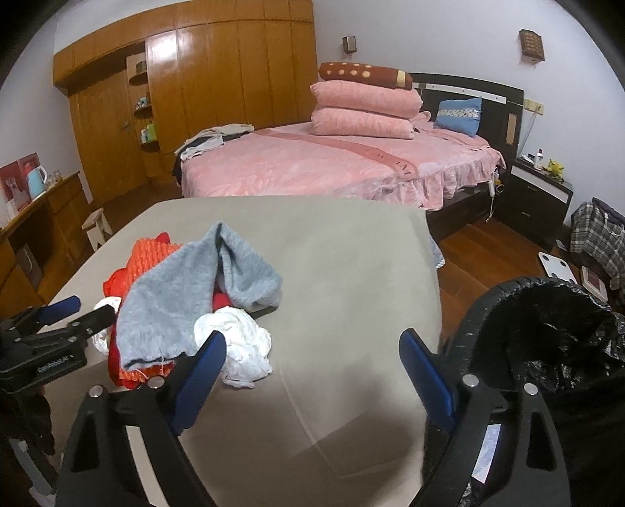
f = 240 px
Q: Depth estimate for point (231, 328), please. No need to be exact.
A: Approximately 15 centimetres.
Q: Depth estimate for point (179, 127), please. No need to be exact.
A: Approximately 225 centimetres.
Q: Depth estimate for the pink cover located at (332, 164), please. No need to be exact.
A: Approximately 76 centimetres.
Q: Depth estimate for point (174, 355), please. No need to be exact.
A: Approximately 13 centimetres.
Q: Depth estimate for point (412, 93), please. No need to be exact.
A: Approximately 99 centimetres.
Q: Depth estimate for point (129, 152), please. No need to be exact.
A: Approximately 234 centimetres.
